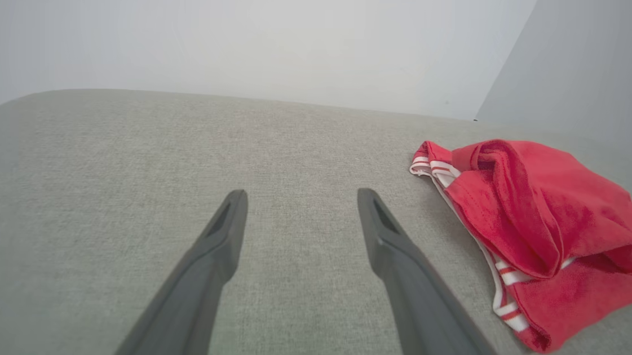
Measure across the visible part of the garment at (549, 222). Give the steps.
Actual size ≈ 14.4 cm
Edge pixels: (499, 139), (605, 315)
Size in the image = sqrt((605 - 499)^2 + (315 - 139)^2) = 205 px
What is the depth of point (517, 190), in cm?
20.0
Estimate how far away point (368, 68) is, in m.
0.626
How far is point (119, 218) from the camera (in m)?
0.205
